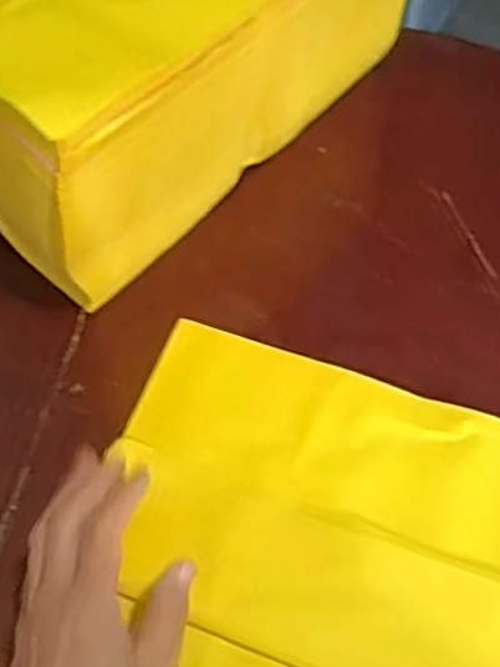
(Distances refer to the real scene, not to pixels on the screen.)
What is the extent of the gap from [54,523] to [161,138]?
0.767 ft

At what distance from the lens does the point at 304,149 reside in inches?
25.78

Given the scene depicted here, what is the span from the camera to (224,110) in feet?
1.67

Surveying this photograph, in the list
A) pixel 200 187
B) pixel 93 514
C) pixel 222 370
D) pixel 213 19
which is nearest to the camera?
pixel 93 514

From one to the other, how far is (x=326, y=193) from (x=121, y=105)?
0.823 ft

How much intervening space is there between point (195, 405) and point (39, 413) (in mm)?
111

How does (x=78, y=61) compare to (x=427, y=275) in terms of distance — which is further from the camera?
(x=427, y=275)

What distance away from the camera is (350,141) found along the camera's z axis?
656mm

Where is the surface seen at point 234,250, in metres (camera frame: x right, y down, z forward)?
(-0.013, -0.065, 0.608)

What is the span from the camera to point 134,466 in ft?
1.46

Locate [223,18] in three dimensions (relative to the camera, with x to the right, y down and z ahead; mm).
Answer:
(-16, -187, 453)

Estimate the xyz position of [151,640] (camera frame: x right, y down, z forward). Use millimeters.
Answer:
(-48, 148, 381)

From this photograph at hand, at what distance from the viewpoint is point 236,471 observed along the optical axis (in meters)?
0.48

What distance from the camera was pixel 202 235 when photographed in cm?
61.0

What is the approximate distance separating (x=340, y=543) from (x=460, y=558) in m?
0.07

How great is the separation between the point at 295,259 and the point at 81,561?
0.997 feet

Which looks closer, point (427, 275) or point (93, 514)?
point (93, 514)

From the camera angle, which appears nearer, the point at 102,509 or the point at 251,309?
the point at 102,509

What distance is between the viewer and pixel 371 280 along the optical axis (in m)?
0.60

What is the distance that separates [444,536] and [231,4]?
0.34 metres

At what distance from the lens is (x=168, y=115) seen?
1.503 ft

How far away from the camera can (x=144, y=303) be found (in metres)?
0.58

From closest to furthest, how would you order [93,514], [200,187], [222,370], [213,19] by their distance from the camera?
[93,514], [213,19], [222,370], [200,187]
